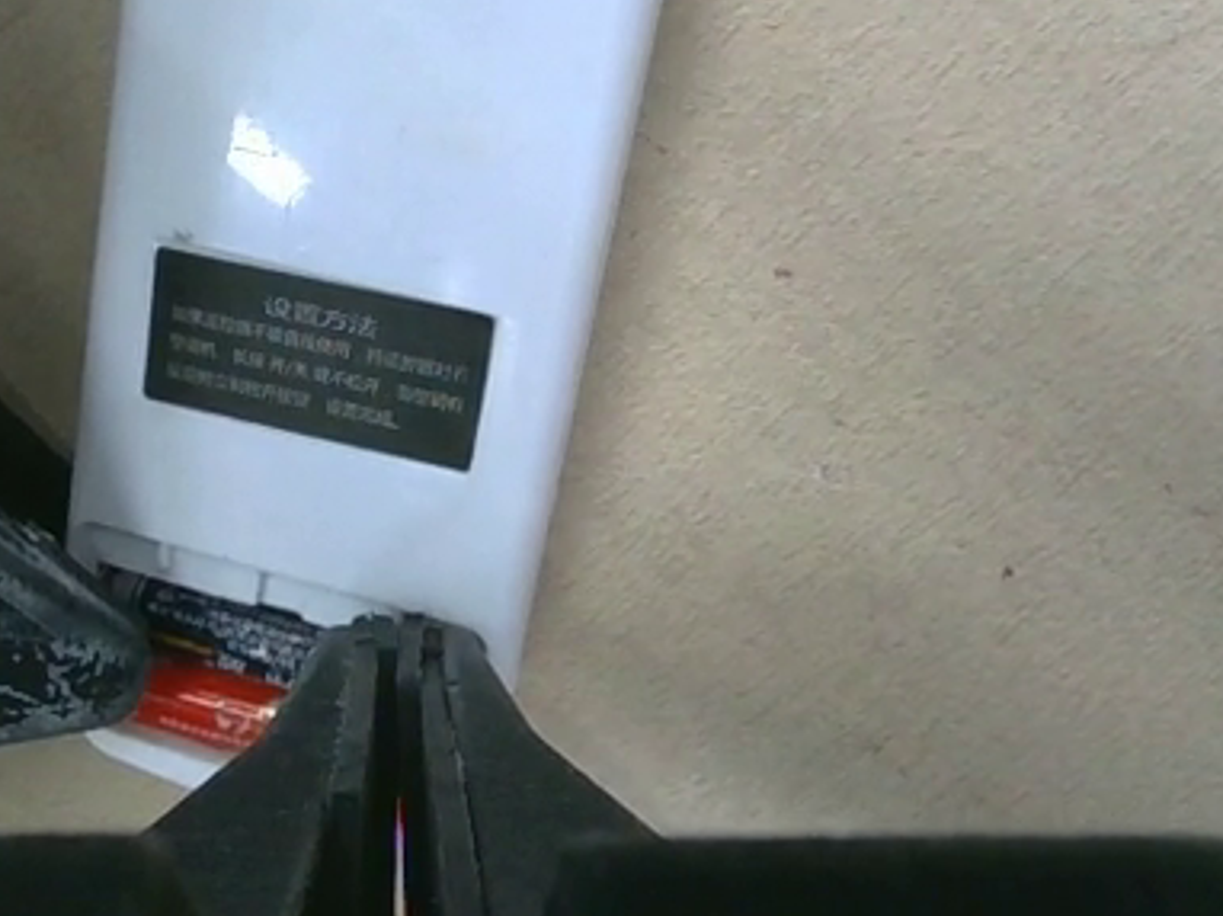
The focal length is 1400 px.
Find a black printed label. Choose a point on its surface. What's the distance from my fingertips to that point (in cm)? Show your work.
Where the fingertips would meet: at (402, 628), depth ≈ 14.8 cm
Black printed label: at (321, 360), depth ≈ 14.9 cm
Ahead = object depth - fingertip depth = 14.9 - 14.8 = 0.1 cm
Right of the fingertips ≈ -0.9 cm
Down from the fingertips ≈ -2.8 cm
Straight-line distance = √(ahead² + right² + down²) = √(0.1² + (-0.9)² + (-2.8)²) = 2.9 cm
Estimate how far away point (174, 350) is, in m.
0.153
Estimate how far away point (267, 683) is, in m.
0.163
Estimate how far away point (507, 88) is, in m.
0.138
